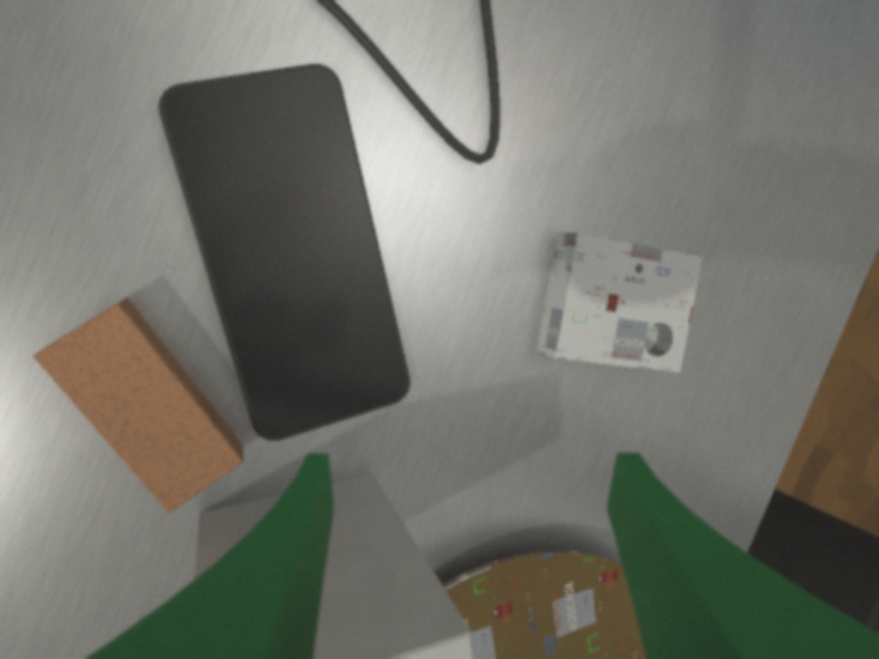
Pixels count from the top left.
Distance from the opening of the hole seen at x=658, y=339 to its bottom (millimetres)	14
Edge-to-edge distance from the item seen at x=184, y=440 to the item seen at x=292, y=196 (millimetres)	9
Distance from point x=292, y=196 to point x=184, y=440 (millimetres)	114
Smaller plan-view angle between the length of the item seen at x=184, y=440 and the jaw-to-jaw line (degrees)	58
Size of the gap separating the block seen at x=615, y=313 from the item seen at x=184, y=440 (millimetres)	157
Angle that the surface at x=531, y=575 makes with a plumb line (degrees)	75
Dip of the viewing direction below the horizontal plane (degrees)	69
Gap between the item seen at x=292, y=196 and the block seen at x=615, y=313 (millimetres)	73
